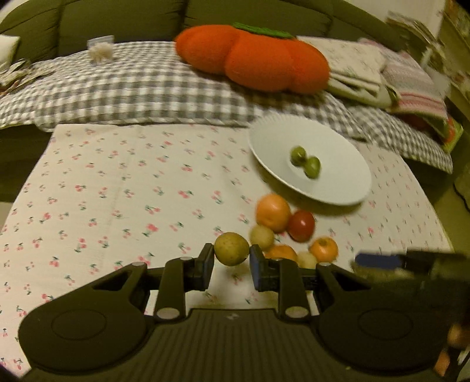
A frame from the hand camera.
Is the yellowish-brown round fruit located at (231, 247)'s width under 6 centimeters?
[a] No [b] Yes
[b] Yes

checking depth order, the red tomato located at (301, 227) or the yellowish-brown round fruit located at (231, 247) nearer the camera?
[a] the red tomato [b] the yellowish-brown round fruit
[b] the yellowish-brown round fruit

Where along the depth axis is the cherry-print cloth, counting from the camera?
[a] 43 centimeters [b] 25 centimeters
[b] 25 centimeters

